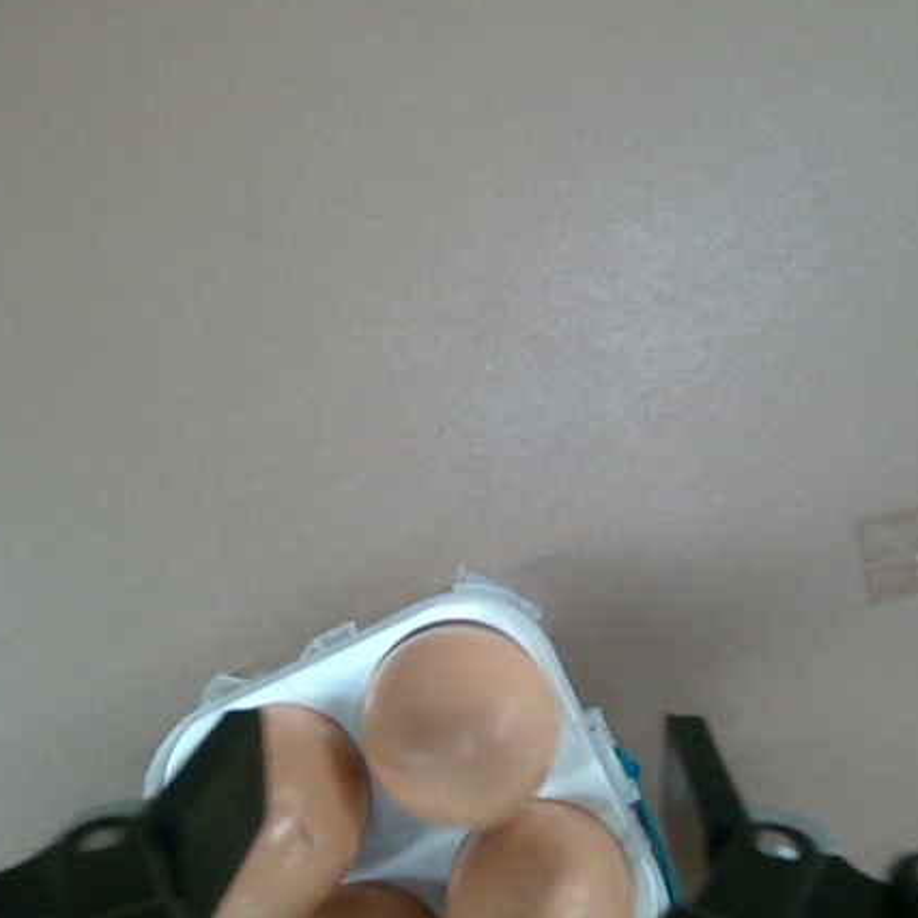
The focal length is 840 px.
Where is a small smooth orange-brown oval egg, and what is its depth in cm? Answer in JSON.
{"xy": [461, 706], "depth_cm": 16.6}
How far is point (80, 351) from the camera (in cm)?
23.6
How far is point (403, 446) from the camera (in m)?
0.231
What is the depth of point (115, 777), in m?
0.228
